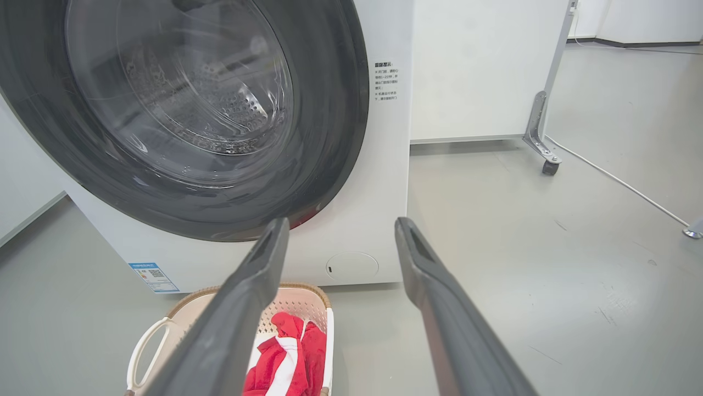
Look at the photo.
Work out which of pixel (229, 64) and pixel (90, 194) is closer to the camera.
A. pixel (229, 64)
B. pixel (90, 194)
A. pixel (229, 64)

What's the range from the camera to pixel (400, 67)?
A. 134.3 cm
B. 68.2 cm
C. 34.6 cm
C. 34.6 cm

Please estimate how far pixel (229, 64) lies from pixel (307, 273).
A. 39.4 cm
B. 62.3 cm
A. 39.4 cm

